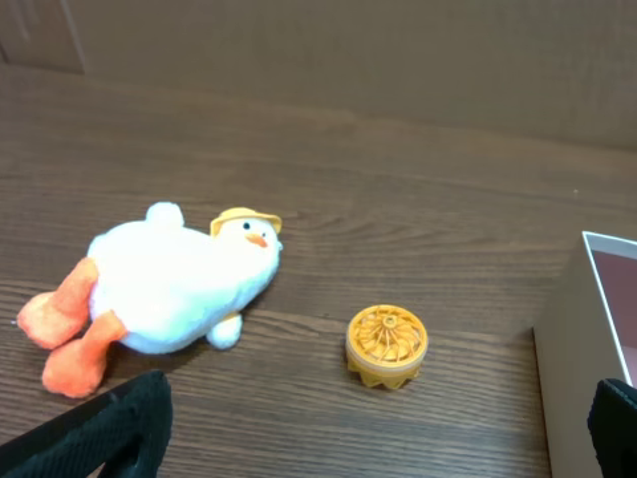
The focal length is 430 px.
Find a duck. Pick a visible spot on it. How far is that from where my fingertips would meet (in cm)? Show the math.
Where the fingertips would meet: pixel (379, 393), depth ≈ 9.5 cm
Duck: pixel (165, 280), depth ≈ 23.6 cm
Ahead = object depth − fingertip depth = 23.6 − 9.5 = 14.1 cm
Right of the fingertips ≈ -11.9 cm
Down from the fingertips ≈ -1.2 cm
Total distance = √(ahead² + right² + down²) = √(14.1² + (-11.9)² + (-1.2)²) = 18.5 cm
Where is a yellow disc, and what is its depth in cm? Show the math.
Position in the image: (386, 332)
Edge pixels: (387, 306), (387, 387)
Size in pixels = 387 − 306 = 81 px
Actual size ≈ 5.4 cm
Depth = focal length × actual size ÷ size in pixels = 430 × 5.4 ÷ 81 = 28.7 cm
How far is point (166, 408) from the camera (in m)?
0.095
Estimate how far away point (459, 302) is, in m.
0.337
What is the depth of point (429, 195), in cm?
45.3
